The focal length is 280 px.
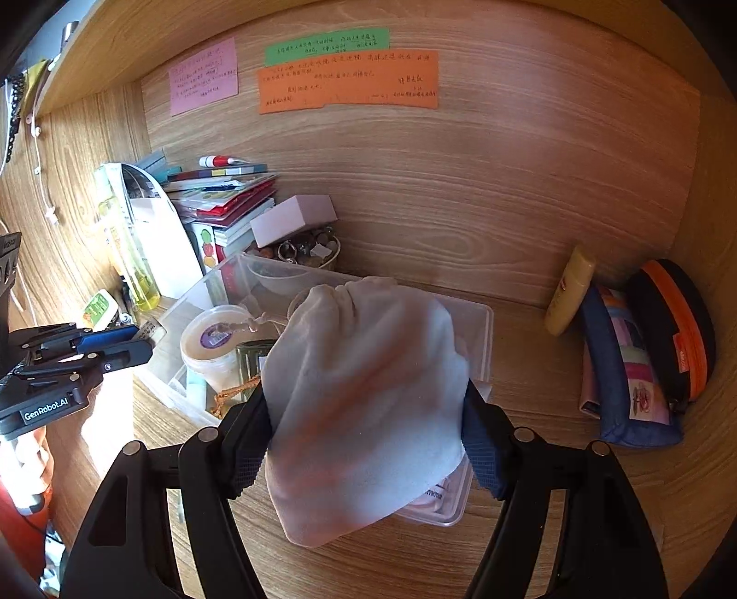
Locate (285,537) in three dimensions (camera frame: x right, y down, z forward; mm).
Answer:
(-55, 161, 145)

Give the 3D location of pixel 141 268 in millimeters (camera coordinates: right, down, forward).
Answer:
(-310, -53, 306)

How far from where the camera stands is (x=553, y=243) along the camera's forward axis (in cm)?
26.2

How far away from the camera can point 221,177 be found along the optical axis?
27.8 centimetres

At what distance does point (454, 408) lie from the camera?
0.308 ft

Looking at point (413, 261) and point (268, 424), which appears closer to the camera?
point (268, 424)

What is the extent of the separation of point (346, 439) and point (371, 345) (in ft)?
0.108

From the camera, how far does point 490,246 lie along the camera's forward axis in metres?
0.296

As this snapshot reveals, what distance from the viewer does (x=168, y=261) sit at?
29.9 centimetres

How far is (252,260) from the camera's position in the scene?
27.5 centimetres

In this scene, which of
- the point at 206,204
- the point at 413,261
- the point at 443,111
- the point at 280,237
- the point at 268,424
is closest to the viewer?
the point at 268,424

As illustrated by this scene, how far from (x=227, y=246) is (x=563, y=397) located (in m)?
0.385

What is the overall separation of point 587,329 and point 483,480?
246 millimetres

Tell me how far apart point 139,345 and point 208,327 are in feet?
0.213

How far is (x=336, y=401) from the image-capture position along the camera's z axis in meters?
0.088

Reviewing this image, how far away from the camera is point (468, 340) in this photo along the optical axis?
22.9cm

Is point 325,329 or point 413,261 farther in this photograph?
point 413,261

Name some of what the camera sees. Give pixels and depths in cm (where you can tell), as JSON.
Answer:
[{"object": "bin", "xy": [479, 332]}, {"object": "pouch", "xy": [364, 406], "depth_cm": 8.8}, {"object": "yellow tube", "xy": [569, 290], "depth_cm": 23.9}, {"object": "blue pencil case", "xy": [626, 369]}, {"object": "orange-trimmed black case", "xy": [677, 327]}]
